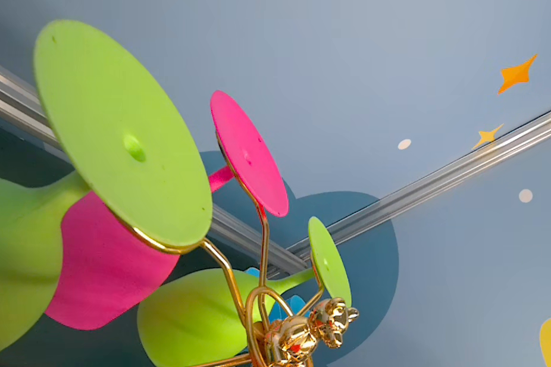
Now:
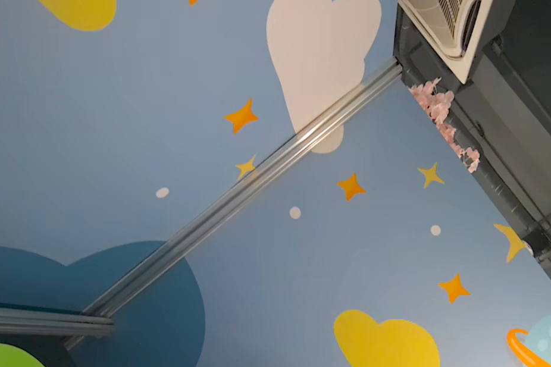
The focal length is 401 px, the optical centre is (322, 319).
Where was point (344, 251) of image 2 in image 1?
out of view
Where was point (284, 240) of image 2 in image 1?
[504, 223]
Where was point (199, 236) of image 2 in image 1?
[412, 201]
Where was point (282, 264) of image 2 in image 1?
[495, 248]
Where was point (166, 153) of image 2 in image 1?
[430, 101]
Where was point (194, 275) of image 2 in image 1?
[397, 239]
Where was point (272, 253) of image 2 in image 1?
[486, 234]
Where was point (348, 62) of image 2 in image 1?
out of view
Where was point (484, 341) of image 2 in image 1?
out of view
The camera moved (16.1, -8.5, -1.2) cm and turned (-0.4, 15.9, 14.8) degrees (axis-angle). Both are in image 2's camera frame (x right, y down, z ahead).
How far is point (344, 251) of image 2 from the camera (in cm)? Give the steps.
Match in image 1: out of view, so can't triangulate
Depth: about 87.4 cm
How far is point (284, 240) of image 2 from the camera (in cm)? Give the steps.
Match in image 1: (504, 223)
Lens distortion: small, but non-square pixels can throw off triangulation
Depth: about 89.0 cm
